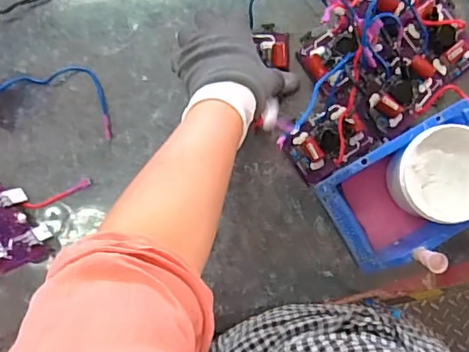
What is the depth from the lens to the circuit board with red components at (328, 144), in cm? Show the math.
Opposite edges: (290, 162), (361, 118)
Physical span across the line of sight: about 9.3 cm
Span in pixels = sqrt((361 - 290)^2 + (162 - 118)^2) = 84 px
Focal length: about 520 px
Depth = focal length * physical span / span in pixels = 520 * 9.3 / 84 = 57.6 cm
